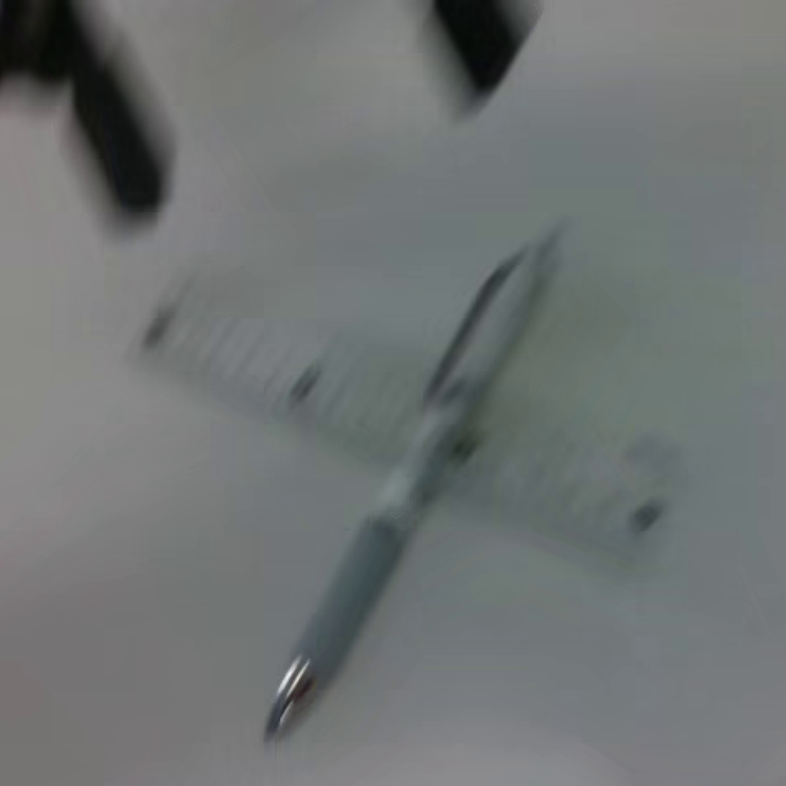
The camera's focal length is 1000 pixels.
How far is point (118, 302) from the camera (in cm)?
29.0
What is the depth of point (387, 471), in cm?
26.7
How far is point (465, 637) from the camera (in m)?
0.249
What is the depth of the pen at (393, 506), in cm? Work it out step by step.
Physical size ≈ 14.7 cm
Opposite edges: (268, 739), (536, 244)
Apparent size = sqrt((536 - 268)^2 + (739 - 244)^2) = 563 px
Distance from the camera = focal length * physical size / apparent size = 1000 * 14.7 / 563 = 26.1 cm
